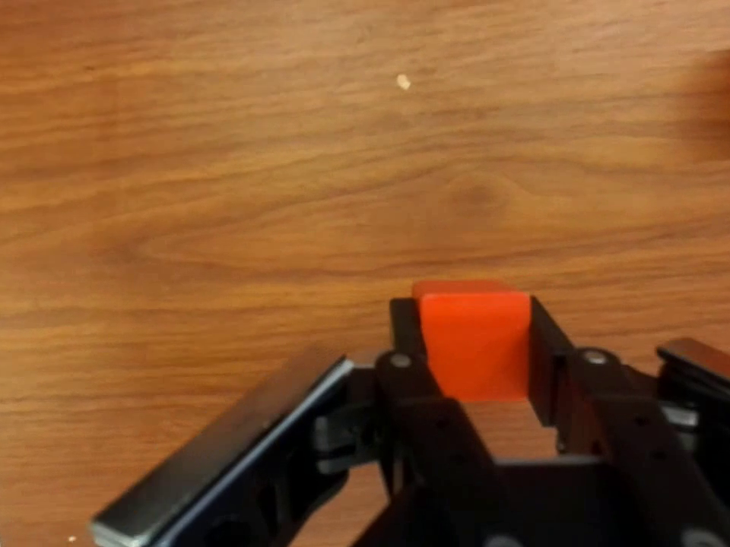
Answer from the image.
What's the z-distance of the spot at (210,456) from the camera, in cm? 9.4 cm
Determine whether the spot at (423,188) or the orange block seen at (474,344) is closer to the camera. the orange block seen at (474,344)
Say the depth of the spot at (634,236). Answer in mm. 202 mm
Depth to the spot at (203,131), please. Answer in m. 0.213 m
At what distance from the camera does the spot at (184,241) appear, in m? 0.219 m
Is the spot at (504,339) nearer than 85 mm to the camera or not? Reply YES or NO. NO
